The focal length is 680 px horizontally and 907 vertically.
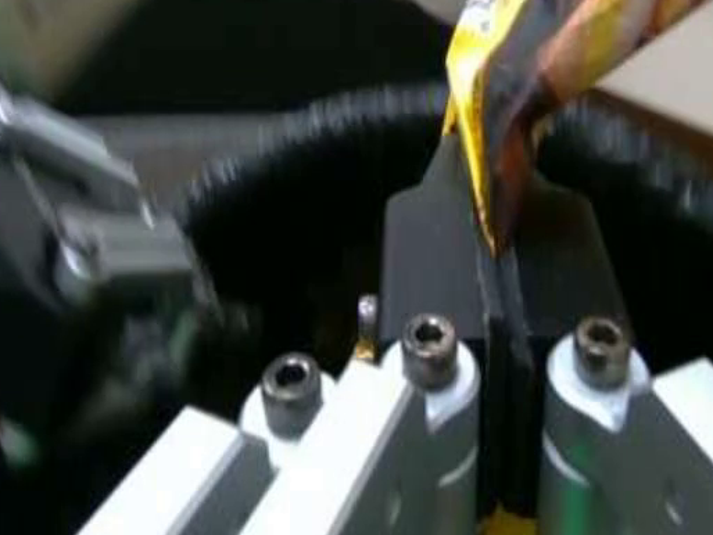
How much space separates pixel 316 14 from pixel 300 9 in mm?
22

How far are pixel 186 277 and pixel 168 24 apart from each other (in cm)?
56.3

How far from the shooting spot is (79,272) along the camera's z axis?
5.97 inches

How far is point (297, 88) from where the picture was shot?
78.5 cm

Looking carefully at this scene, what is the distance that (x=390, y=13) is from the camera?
815 millimetres

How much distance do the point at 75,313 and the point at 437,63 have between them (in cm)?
76.6

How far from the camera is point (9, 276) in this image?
0.498 ft

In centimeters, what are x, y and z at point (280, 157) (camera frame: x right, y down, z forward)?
(-2.1, -2.4, 19.3)

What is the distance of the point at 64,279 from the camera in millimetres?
152

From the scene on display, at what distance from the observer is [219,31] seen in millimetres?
719

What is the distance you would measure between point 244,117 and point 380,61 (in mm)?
182

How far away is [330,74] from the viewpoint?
0.802m

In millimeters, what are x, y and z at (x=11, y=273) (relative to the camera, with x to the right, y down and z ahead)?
(-73, 1, 152)

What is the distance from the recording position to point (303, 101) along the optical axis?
2.613 ft

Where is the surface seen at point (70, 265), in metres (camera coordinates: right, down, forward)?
(-0.061, -0.001, 0.152)

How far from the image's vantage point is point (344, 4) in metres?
0.779
